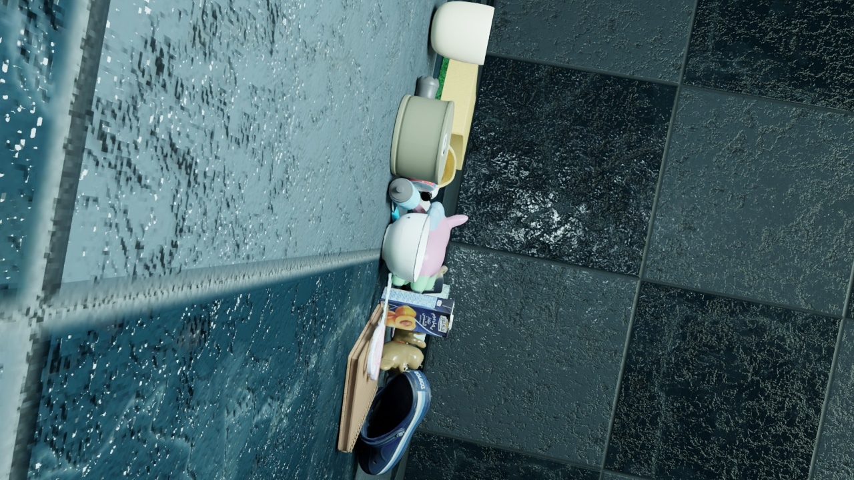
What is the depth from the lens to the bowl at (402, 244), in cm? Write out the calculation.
Edges: (419, 213), (408, 282)
Physical size across the line of sight ~ 11.5 cm
Apparent size = sqrt((419 - 408)**2 + (282 - 213)**2) = 70 px
Focal length ~ 610 px
Depth = focal length * physical size / apparent size = 610 * 11.5 / 70 = 100.2 cm
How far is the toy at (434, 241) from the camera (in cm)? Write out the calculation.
Edges: (439, 202), (396, 286)
Physical size across the line of sight ~ 17.8 cm
Apparent size = sqrt((439 - 396)**2 + (286 - 202)**2) = 94 px
Depth = focal length * physical size / apparent size = 610 * 17.8 / 94 = 115.5 cm
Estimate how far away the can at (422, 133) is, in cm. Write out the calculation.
Edges: (428, 97), (413, 178)
Physical size across the line of sight ~ 12.5 cm
Apparent size = sqrt((428 - 413)**2 + (178 - 97)**2) = 82 px
Depth = focal length * physical size / apparent size = 610 * 12.5 / 82 = 93.0 cm
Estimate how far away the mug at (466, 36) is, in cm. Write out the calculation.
Edges: (466, 2), (454, 60)
Physical size across the line of sight ~ 10.3 cm
Apparent size = sqrt((466 - 454)**2 + (60 - 2)**2) = 59 px
Depth = focal length * physical size / apparent size = 610 * 10.3 / 59 = 106.5 cm
